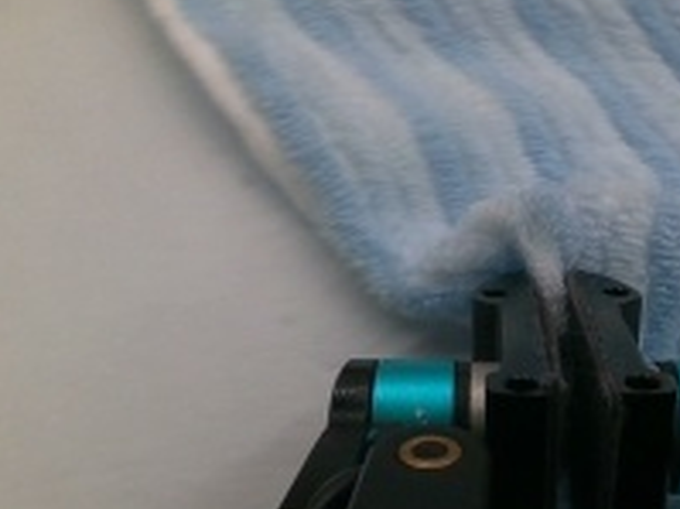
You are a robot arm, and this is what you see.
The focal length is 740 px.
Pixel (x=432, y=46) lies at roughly 14 cm from the camera.
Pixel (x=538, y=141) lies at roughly 12 cm from the camera.
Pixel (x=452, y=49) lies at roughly 14 cm from the camera.
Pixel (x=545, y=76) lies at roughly 13 cm from the camera.
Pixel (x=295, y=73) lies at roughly 13 cm from the camera.
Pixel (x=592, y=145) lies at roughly 12 cm from the camera.
